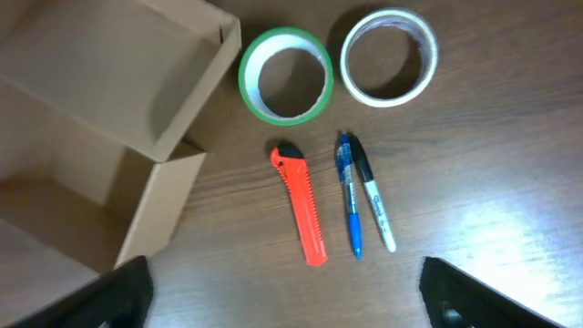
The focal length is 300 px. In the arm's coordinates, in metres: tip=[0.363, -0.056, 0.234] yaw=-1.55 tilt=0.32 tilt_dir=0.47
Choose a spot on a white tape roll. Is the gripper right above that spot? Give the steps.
White tape roll: pixel (395, 17)
Spot straight below the gripper: (320, 163)
Offset right in the picture ≈ 0.070 m
Offset up in the picture ≈ 0.146 m
Picture right, in the arm's axes = (cos(yaw), sin(yaw)) = (cos(-1.55), sin(-1.55)) = (0.021, -1.000)
Picture up, in the arm's axes = (-sin(yaw), cos(yaw)) = (1.000, 0.021)
Move = offset right × picture right + offset up × picture up = 0.070 × (0.021, -1.000) + 0.146 × (1.000, 0.021) = (0.147, -0.067) m
Goal = tip + move = (0.363, -0.056) + (0.147, -0.067) = (0.510, -0.123) m
Length of the move = √(0.147² + (-0.067)²) = 0.162 m
Lined up (within 0.02 m)? 0.162 ≥ 0.02, so no
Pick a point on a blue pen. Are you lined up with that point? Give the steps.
Blue pen: pixel (344, 154)
Spot straight below the gripper: (320, 163)
Offset right in the picture ≈ 0.026 m
Offset up in the picture ≈ 0.011 m
Picture right, in the arm's axes = (cos(yaw), sin(yaw)) = (cos(-1.55), sin(-1.55)) = (0.021, -1.000)
Picture up, in the arm's axes = (-sin(yaw), cos(yaw)) = (1.000, 0.021)
Move = offset right × picture right + offset up × picture up = 0.026 × (0.021, -1.000) + 0.011 × (1.000, 0.021) = (0.012, -0.026) m
Goal = tip + move = (0.363, -0.056) + (0.012, -0.026) = (0.375, -0.082) m
Length of the move = √(0.012² + (-0.026)²) = 0.029 m
Lined up (within 0.02 m)? 0.029 ≥ 0.02, so no
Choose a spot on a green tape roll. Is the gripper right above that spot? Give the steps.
Green tape roll: pixel (282, 39)
Spot straight below the gripper: (320, 163)
Offset right in the picture ≈ -0.037 m
Offset up in the picture ≈ 0.126 m
Picture right, in the arm's axes = (cos(yaw), sin(yaw)) = (cos(-1.55), sin(-1.55)) = (0.021, -1.000)
Picture up, in the arm's axes = (-sin(yaw), cos(yaw)) = (1.000, 0.021)
Move = offset right × picture right + offset up × picture up = -0.037 × (0.021, -1.000) + 0.126 × (1.000, 0.021) = (0.125, 0.040) m
Goal = tip + move = (0.363, -0.056) + (0.125, 0.040) = (0.488, -0.016) m
Length of the move = √(0.125² + 0.040²) = 0.131 m
Lined up (within 0.02 m)? 0.131 ≥ 0.02, so no
